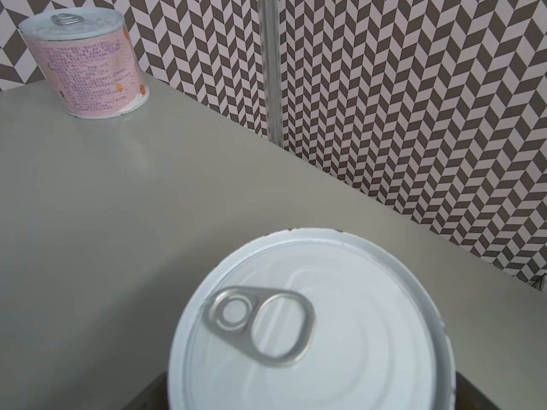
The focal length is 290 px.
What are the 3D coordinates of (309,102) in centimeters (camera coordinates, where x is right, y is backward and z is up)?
(10.0, -73.5, 24.2)

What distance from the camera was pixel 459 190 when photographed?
59.9 cm

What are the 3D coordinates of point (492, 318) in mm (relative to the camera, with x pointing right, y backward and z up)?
(115, -136, -56)

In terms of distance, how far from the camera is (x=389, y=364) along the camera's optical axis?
72mm

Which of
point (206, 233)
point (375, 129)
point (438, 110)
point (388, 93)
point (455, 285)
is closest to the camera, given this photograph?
point (455, 285)

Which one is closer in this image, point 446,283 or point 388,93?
point 446,283

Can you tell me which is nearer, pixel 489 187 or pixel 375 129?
pixel 489 187

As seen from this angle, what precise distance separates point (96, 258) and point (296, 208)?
0.125 metres

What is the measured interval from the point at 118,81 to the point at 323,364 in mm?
286

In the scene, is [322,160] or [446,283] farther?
[322,160]

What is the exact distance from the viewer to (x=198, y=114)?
0.285m

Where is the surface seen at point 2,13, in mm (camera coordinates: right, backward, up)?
(-319, -392, 211)

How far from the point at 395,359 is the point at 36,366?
15.7cm

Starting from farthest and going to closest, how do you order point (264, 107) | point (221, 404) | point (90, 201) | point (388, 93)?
1. point (264, 107)
2. point (388, 93)
3. point (90, 201)
4. point (221, 404)

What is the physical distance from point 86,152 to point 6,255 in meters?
0.095

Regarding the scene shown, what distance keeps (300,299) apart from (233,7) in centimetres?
66.8

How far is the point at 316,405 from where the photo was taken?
6.7 cm

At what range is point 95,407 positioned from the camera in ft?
0.408

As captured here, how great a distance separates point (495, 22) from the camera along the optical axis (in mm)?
426

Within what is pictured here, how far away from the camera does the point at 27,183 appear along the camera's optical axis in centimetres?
22.4

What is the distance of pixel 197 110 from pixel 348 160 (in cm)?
53.8

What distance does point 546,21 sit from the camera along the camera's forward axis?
38.8cm

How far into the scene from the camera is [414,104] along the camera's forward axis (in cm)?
57.0
